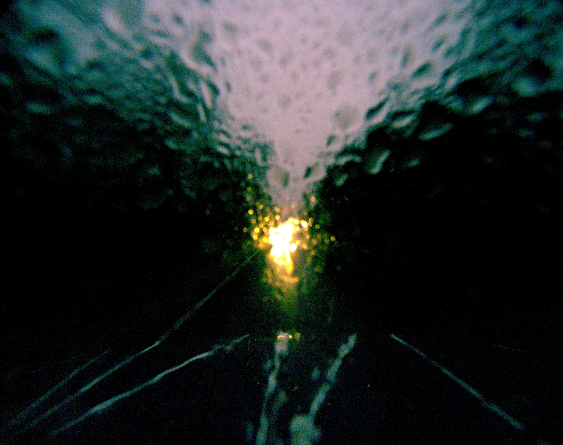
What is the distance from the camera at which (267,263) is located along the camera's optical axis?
9517mm

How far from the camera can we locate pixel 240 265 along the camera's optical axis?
9.53 m

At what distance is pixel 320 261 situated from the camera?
9.63 meters

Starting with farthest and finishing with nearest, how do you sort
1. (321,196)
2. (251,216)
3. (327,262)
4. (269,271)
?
(321,196)
(251,216)
(327,262)
(269,271)

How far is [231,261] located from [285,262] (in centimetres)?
321

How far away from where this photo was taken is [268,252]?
1364cm

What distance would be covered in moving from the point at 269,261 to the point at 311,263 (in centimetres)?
216

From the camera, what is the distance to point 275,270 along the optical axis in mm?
8088

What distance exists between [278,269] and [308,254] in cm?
439

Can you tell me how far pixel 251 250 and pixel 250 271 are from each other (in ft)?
25.7

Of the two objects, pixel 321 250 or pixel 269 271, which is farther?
pixel 321 250

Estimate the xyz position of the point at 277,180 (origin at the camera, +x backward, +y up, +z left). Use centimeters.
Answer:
(-3636, 723, 77)

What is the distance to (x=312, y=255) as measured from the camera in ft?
38.3

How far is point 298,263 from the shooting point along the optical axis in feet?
30.8

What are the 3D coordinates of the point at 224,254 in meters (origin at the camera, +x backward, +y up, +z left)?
(-9.48, -1.45, 2.57)

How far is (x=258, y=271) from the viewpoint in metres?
7.92

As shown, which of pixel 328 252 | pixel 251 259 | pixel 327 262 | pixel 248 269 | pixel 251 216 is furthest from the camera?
pixel 251 216

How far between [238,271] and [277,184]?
98.1 feet

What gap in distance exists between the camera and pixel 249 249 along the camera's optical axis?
646 inches

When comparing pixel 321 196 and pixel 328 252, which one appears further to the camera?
pixel 321 196

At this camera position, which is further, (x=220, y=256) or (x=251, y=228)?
(x=251, y=228)

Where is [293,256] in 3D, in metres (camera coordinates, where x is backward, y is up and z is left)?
(-11.41, -1.84, -0.66)

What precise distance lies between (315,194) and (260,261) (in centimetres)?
5836
